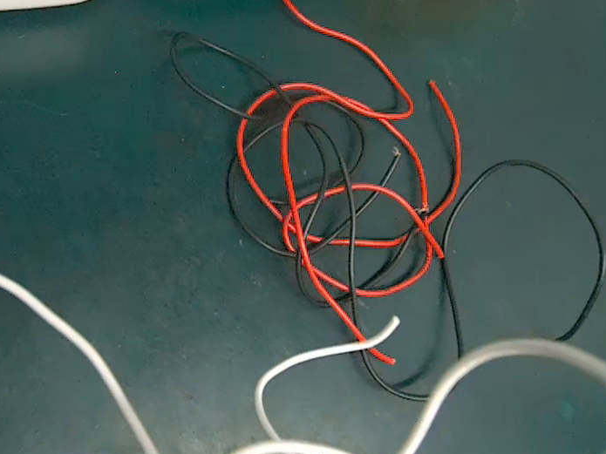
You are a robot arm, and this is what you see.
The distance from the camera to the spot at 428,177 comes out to 15.7 in.
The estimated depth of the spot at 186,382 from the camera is 11.7 in.
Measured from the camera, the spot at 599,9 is 20.3 in away.
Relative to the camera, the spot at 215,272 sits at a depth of 12.5 in.
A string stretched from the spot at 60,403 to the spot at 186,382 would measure 2.5 in.
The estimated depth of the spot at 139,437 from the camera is 11.0 in.
